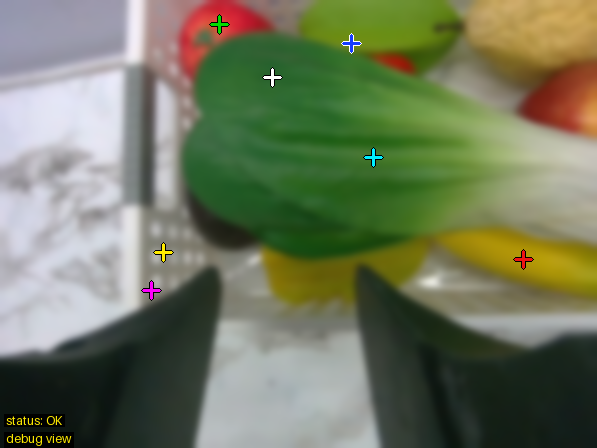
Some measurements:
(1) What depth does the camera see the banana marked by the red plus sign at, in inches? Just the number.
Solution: 6.5
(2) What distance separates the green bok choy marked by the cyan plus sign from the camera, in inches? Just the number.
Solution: 5.8
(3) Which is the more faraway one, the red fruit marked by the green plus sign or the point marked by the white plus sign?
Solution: red fruit marked by the green plus sign
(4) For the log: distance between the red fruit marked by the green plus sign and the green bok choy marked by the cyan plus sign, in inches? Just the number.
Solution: 5.1
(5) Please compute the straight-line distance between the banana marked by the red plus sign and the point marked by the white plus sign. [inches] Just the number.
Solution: 5.5
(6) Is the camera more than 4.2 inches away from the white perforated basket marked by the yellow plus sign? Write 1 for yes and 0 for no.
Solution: 1
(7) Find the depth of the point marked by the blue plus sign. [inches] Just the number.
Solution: 8.0
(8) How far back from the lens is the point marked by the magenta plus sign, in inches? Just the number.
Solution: 7.6
